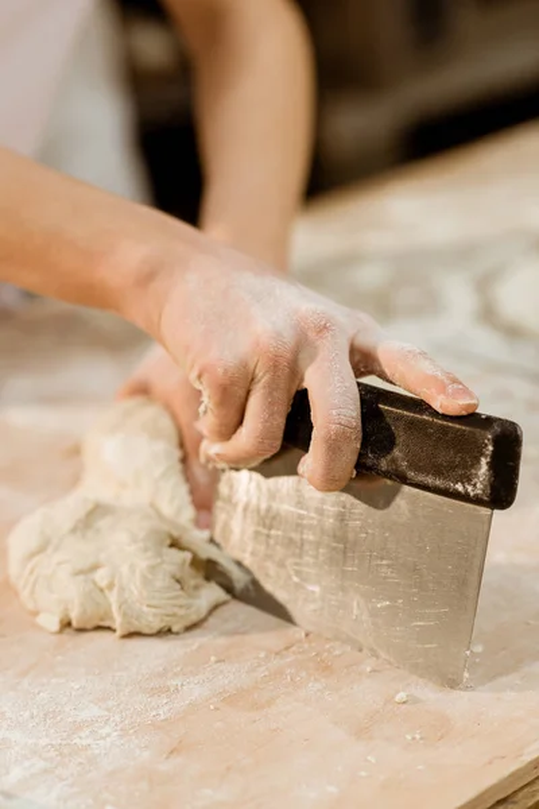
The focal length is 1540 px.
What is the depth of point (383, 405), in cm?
62.7
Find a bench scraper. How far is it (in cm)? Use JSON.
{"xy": [377, 531], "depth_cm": 64.6}
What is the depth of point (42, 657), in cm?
66.4
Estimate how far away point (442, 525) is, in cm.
62.6
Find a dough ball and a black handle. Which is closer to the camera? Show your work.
Dough ball: pixel (121, 537), depth ≈ 69.1 cm
Black handle: pixel (427, 446), depth ≈ 61.3 cm
Depths: 61.3 < 69.1
Closer: black handle
